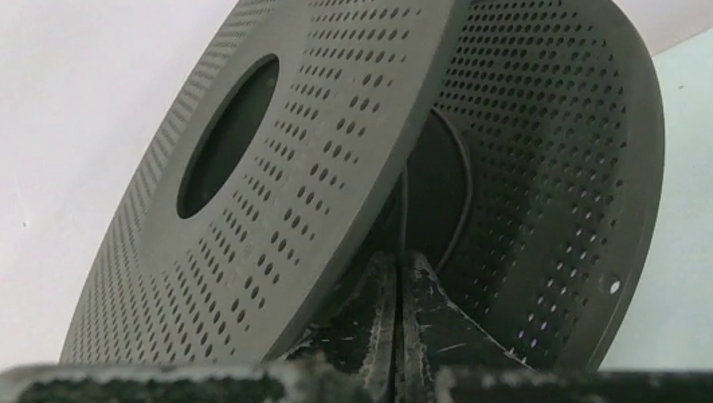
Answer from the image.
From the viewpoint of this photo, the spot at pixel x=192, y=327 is 5.2in away.
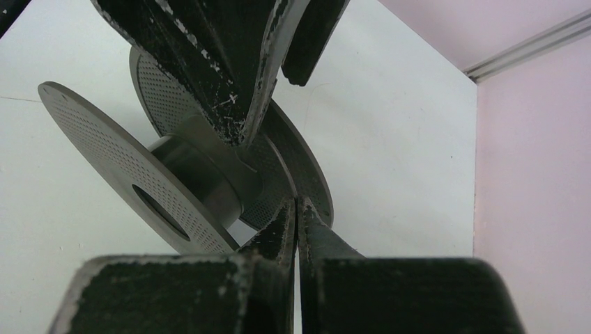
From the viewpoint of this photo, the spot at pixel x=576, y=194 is 18.7in away.
